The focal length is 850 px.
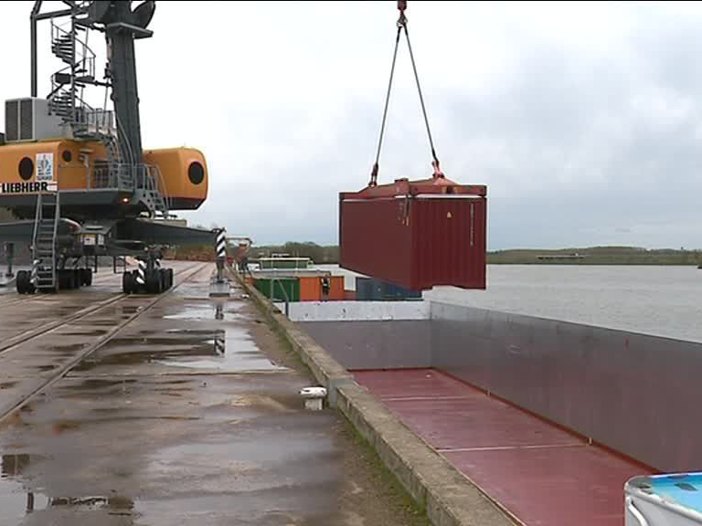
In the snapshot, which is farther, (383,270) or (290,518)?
(383,270)

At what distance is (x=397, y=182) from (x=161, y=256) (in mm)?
12876

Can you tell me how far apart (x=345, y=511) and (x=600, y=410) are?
1417cm

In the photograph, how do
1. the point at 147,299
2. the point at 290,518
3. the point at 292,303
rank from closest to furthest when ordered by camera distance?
1. the point at 290,518
2. the point at 147,299
3. the point at 292,303

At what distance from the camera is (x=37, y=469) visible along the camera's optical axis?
542 centimetres

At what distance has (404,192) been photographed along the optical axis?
13343 mm

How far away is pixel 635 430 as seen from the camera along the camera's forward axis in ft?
52.1

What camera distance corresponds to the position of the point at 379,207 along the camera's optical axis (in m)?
14.8

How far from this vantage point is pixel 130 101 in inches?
962

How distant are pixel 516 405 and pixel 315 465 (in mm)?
18250

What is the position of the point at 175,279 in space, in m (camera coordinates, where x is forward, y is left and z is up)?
(35.57, 7.25, -0.70)

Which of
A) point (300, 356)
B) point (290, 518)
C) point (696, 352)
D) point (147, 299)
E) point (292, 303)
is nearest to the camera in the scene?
point (290, 518)

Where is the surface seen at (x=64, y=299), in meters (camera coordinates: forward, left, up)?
(21.22, 7.00, -0.91)

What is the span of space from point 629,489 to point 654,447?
44.3 feet

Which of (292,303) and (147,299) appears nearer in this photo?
(147,299)

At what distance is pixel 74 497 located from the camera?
4842 millimetres

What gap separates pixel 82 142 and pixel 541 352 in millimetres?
14141

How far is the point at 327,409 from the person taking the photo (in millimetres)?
7348

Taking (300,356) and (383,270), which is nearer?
(300,356)

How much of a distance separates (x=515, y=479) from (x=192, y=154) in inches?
545

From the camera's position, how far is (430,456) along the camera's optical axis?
16.7 feet

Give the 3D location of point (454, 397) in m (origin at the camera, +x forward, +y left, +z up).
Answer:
(26.40, -3.22, -4.19)

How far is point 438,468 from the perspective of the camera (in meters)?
4.81
